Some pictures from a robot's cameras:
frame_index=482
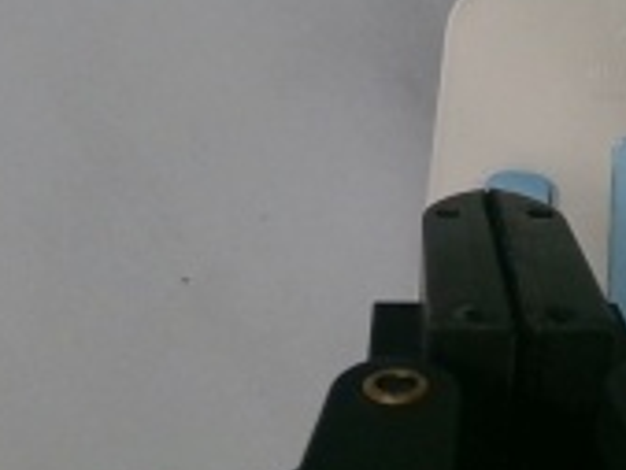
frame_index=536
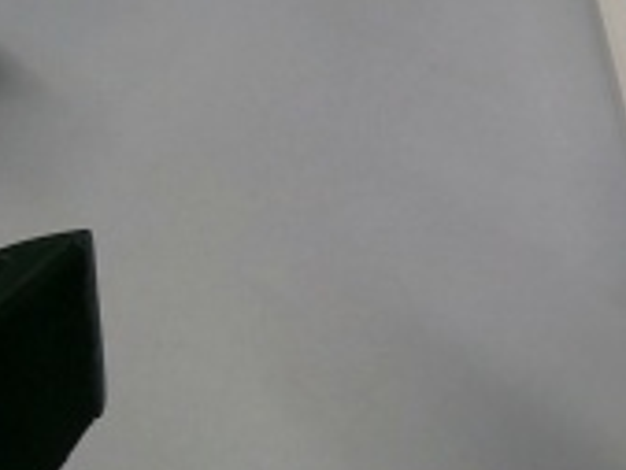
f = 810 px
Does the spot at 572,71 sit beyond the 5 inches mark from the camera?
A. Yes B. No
A.
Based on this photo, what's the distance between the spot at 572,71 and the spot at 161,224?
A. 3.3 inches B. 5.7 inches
B.
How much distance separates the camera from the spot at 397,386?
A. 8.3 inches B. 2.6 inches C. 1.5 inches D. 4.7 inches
A.
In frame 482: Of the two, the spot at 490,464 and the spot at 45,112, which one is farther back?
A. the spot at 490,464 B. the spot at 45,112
B.
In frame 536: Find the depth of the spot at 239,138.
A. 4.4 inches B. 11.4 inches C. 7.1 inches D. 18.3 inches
B.
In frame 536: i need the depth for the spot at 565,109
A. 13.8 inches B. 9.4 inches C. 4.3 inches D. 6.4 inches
B.
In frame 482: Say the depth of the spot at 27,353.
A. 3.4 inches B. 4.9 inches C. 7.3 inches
C.
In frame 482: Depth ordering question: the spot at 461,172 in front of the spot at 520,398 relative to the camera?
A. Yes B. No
B.
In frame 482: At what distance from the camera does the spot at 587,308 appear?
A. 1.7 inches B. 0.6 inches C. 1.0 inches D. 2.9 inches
D.
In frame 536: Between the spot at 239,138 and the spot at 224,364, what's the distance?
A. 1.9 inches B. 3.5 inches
B.
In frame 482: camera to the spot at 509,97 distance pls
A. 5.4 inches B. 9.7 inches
A.
